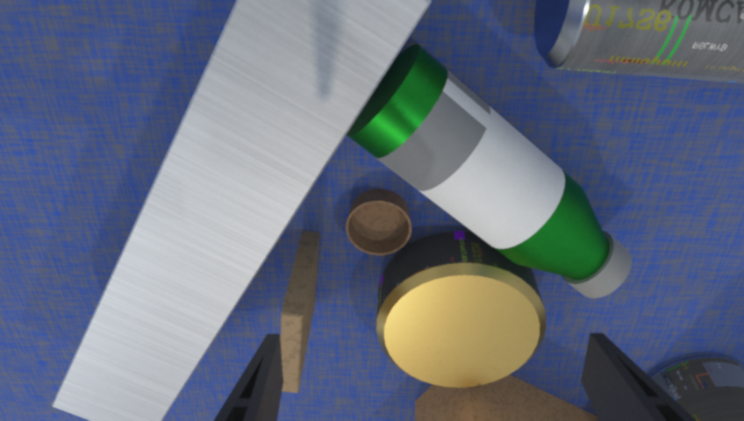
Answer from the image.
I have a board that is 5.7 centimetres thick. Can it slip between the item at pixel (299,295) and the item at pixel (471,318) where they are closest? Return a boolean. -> false
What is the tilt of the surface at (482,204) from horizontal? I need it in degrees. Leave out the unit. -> 9
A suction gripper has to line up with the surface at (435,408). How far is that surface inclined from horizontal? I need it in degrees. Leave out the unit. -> 90
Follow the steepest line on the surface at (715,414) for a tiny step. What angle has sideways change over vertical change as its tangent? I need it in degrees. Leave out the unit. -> 0
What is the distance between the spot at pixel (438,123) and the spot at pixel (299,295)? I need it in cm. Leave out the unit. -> 9.9
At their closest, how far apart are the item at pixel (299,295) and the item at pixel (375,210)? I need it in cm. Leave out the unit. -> 1.7
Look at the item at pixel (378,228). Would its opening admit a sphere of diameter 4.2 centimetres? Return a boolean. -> false
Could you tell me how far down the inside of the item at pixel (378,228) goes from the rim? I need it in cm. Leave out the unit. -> 1.0
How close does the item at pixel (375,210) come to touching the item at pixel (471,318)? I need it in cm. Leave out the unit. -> 0.6
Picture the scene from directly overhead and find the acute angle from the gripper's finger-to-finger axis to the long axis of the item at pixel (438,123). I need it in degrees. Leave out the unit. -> 39
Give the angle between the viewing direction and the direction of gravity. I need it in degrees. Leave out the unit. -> 33
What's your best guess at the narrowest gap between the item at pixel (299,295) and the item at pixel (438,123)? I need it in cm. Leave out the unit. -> 6.3
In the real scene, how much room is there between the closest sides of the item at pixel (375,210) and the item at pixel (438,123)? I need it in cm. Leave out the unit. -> 2.0
